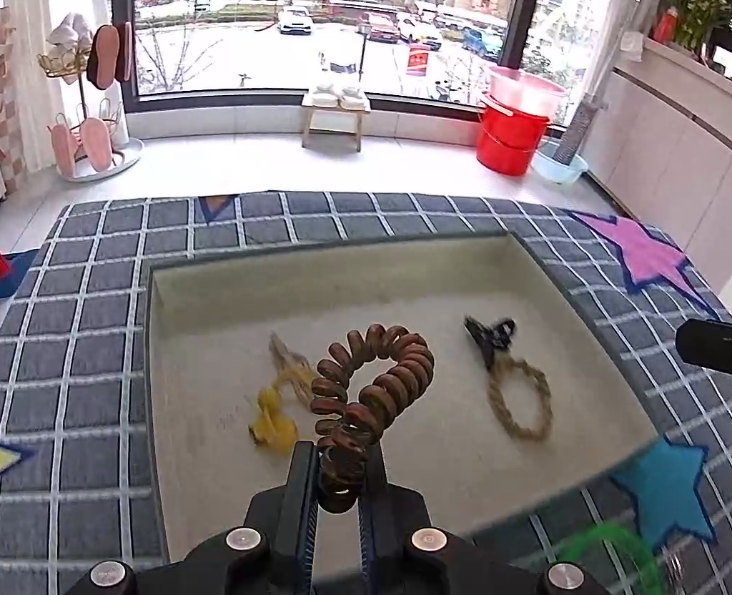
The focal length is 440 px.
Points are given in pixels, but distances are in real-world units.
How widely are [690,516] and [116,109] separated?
2.033 meters

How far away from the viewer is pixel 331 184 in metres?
1.569

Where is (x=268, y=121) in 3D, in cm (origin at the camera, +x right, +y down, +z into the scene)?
(-42.3, -79.6, 183.1)

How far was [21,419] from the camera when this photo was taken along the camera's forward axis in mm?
199

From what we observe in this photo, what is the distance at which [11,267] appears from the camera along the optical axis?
912 millimetres

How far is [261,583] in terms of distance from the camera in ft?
0.215

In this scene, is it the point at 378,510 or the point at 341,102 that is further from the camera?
the point at 341,102

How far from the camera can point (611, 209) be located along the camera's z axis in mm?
1867

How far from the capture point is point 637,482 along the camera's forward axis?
0.234 metres

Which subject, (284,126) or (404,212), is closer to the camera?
(404,212)

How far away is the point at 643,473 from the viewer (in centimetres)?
24.0

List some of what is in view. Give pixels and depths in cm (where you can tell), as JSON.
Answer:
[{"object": "shallow beige tray", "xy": [334, 273], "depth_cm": 31.2}, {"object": "brown spiral hair tie", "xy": [377, 380]}, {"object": "black clip", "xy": [520, 402], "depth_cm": 26.6}, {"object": "yellow hair tie", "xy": [271, 418]}, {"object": "green ring", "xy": [613, 566]}]

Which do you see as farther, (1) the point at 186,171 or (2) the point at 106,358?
(1) the point at 186,171

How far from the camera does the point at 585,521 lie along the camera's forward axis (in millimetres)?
212

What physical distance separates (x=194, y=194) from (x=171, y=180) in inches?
5.86

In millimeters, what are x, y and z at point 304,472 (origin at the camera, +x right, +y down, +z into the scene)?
(-14, 41, 98)

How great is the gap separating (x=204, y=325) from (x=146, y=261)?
93mm

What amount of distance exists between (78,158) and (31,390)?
5.293ft
